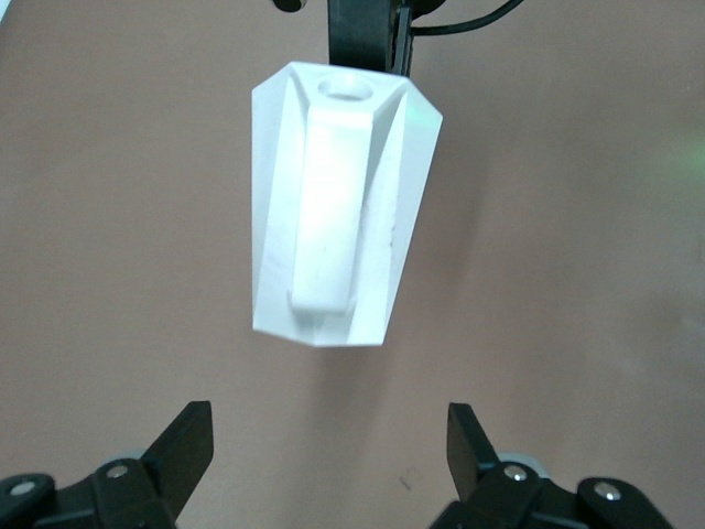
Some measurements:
Q: Measure the cup @ (335, 211) to the spot at pixel (416, 41), straight line. Report lengths in metres.
A: 0.500 m
Q: How far away does the spot at pixel (665, 449) sit from the point where this was shot, in metres?
A: 0.546 m
Q: How far does the spot at pixel (69, 479) lie from the point of view of this shot, in metres?
A: 0.503 m
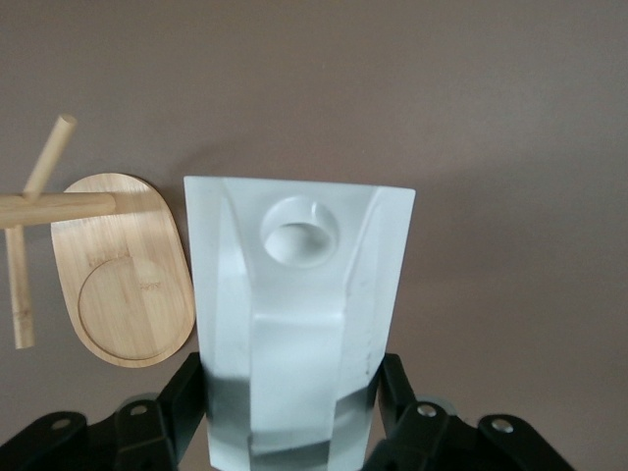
Q: Measure the peg @ (43, 162) to the cup @ (300, 315), straight line. Report lengths in metres.
A: 0.246 m
Q: How far away does the cup @ (300, 315) sit from the point where this was shot, in metres?
A: 0.112 m
Q: How far does the peg @ (43, 162) lie from the point of view of this shot, in metres?
A: 0.258 m
